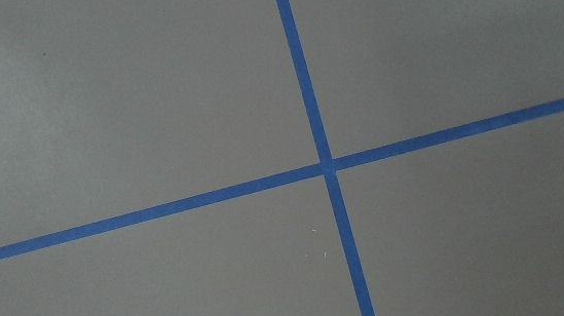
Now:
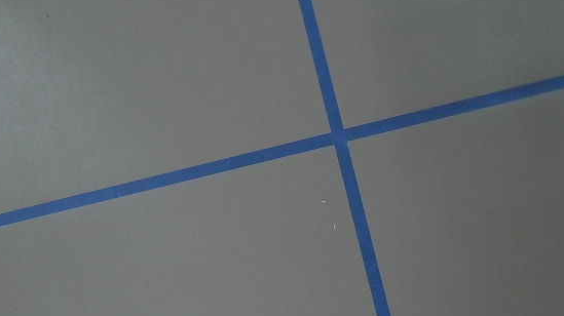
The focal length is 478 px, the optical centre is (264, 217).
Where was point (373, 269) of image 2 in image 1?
[364, 295]
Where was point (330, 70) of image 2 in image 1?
[318, 102]
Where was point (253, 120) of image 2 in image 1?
[244, 152]
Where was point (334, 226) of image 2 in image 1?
[325, 254]
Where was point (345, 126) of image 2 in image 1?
[334, 156]
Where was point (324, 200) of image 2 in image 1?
[314, 229]
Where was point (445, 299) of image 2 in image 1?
out of view
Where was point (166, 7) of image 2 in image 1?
[159, 44]
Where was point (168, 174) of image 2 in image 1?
[163, 206]
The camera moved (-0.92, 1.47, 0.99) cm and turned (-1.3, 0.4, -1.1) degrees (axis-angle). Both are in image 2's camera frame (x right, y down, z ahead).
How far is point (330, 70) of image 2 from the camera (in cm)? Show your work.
In image 1: (318, 102)
Lens distortion: small
With the camera's turn undone = (318, 102) rotated by (1.3, -0.4, 1.1) degrees = (317, 92)
Disparity in y = 92 - 70 = 22 px
Pixels from centre = 92 - 217 = -125 px
Depth = (focal length × move down - pixels from centre × move ahead) / disparity = (478 × 1.47 - (-125) × 0.99) / 22 = (702.66 - (-123.75)) / 22 = 826.41 / 22 = 37.6 cm
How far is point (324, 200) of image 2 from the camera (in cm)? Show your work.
In image 1: (314, 229)
Lens distortion: small
With the camera's turn undone = (314, 229) rotated by (1.3, -0.4, 1.1) degrees = (310, 219)
Disparity in y = 219 - 200 = 19 px
Pixels from centre = 219 - 217 = 2 px
Depth = (focal length × move down - pixels from centre × move ahead) / disparity = (478 × 1.47 - 2 × 0.99) / 19 = (702.66 - 1.98) / 19 = 700.68 / 19 = 36.9 cm
